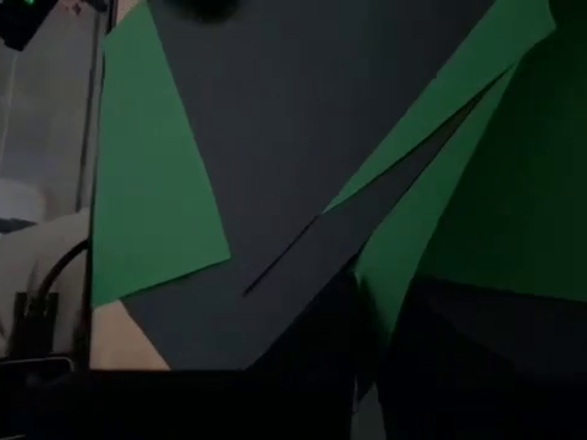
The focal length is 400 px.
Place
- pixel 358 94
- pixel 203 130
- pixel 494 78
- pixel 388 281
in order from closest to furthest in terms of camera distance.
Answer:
pixel 388 281
pixel 494 78
pixel 358 94
pixel 203 130

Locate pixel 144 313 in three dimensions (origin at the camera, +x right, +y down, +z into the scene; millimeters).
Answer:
(-84, 53, 231)

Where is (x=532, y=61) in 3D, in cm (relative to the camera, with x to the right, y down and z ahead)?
(7.3, -4.8, 11.6)

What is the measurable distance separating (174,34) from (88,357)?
0.217 meters

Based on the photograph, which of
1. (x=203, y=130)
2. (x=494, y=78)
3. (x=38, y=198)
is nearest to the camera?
(x=494, y=78)

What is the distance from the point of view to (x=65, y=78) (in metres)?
2.318

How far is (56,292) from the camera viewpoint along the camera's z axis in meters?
0.281

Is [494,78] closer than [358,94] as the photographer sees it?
Yes

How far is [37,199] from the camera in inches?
80.14

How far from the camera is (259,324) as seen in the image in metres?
0.170

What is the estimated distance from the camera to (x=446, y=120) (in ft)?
0.432

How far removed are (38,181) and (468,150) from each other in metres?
2.582

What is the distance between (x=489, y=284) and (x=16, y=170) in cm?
297.4

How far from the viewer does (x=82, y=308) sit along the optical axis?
283 millimetres

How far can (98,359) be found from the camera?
10.29 inches

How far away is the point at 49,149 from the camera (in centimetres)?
225.6

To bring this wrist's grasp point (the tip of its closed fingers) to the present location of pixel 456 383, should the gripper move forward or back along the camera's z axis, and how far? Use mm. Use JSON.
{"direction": "back", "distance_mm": 57}

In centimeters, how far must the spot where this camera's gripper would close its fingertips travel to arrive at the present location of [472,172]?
5.4

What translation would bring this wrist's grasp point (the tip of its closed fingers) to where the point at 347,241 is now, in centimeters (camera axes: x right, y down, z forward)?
(0.3, -1.1, 4.1)

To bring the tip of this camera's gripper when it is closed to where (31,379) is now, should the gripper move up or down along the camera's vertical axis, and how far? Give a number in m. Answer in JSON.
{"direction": "down", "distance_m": 0.076}

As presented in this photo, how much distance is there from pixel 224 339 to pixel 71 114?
236.9 centimetres

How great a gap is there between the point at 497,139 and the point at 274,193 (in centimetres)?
9.4

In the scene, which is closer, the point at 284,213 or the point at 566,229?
the point at 566,229

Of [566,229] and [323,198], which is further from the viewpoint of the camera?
[323,198]

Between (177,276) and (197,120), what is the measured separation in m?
0.086

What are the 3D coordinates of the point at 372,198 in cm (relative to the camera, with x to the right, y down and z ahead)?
(2.9, -0.8, 14.6)

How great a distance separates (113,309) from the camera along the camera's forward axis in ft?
0.846
